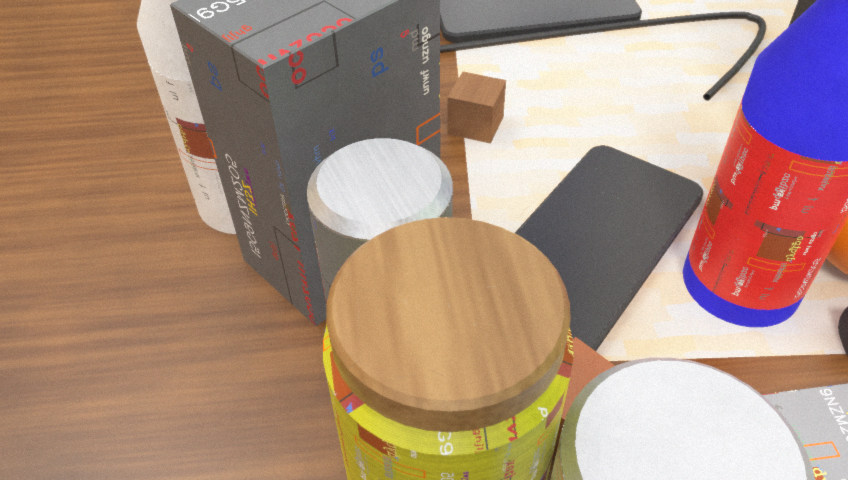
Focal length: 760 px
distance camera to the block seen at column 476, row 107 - 0.476 m
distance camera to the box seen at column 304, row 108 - 0.305 m
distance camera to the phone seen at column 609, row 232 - 0.425 m
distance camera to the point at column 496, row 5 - 0.593 m
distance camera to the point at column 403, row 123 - 0.356 m
